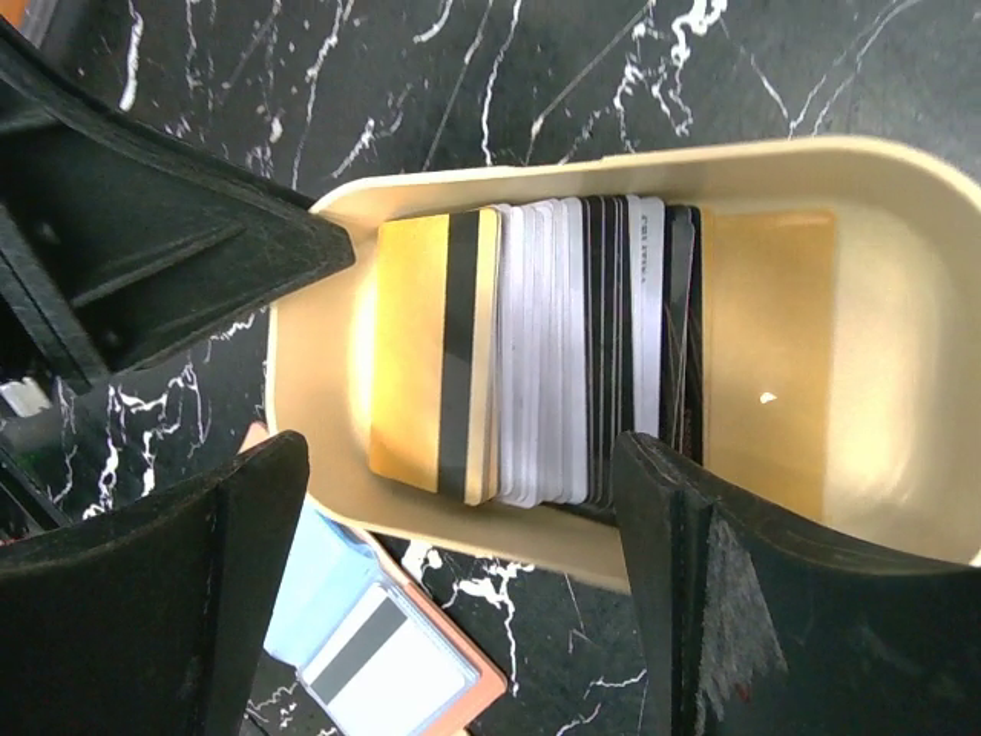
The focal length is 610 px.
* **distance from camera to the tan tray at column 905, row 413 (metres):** 0.148
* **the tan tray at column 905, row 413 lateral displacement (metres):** right by 0.111
